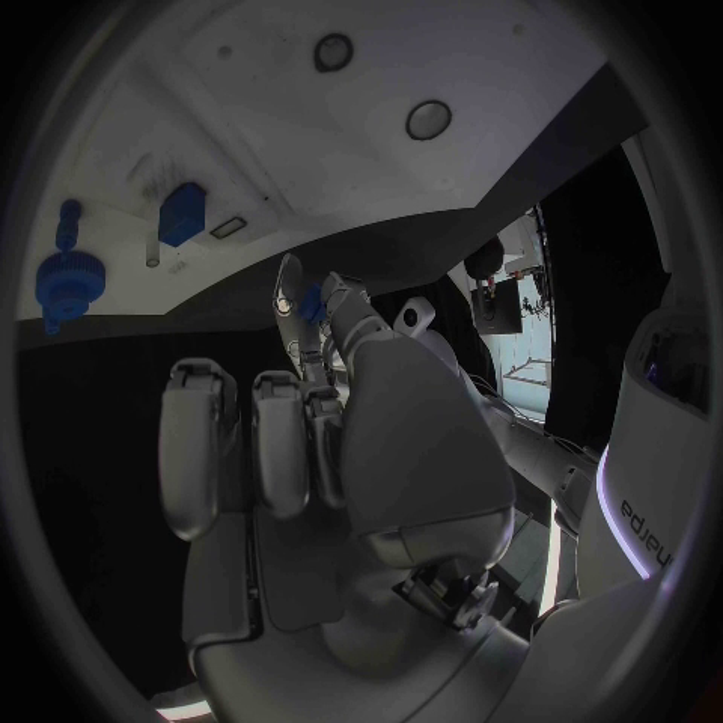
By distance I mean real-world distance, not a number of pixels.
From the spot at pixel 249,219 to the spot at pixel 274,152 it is 52 mm.
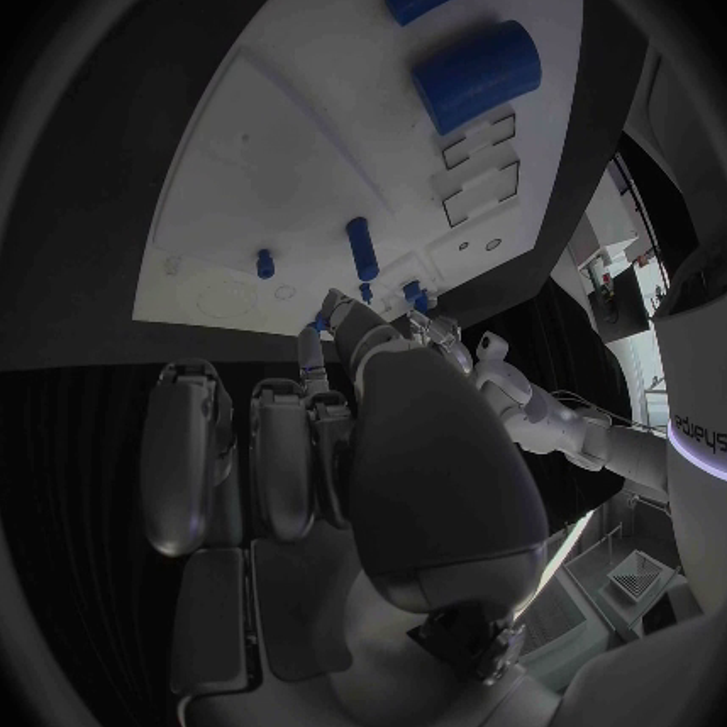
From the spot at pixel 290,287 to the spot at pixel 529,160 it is 251 mm.
